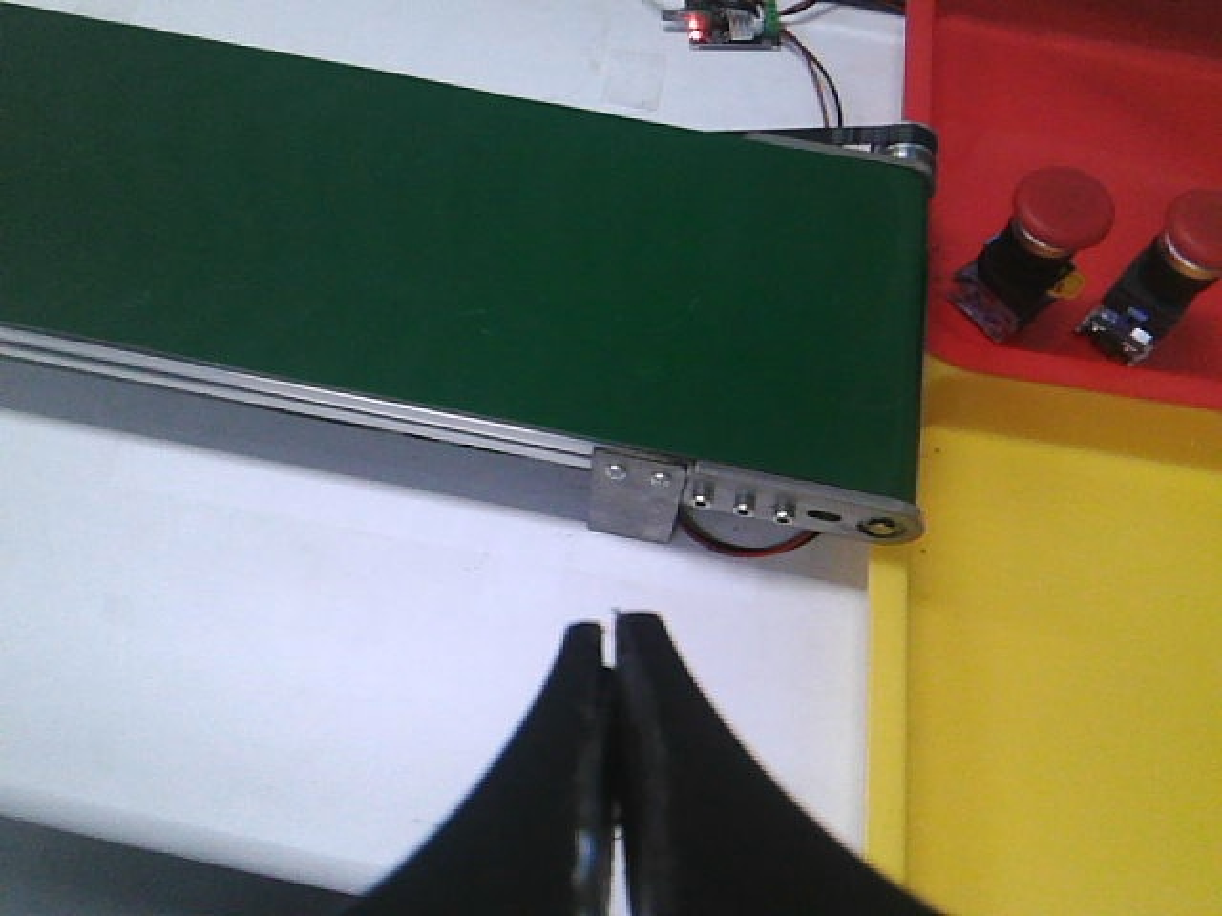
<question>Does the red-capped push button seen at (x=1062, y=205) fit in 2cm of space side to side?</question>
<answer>no</answer>
